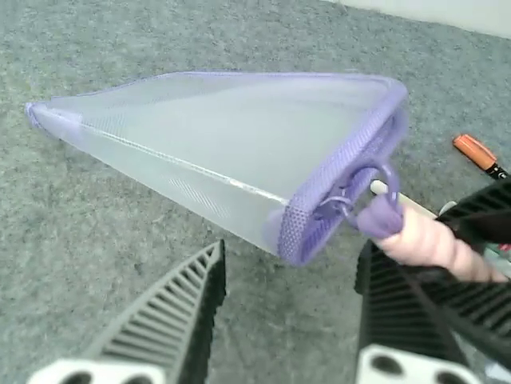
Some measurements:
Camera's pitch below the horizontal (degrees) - 60°
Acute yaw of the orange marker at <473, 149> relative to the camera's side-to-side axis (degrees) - 45°
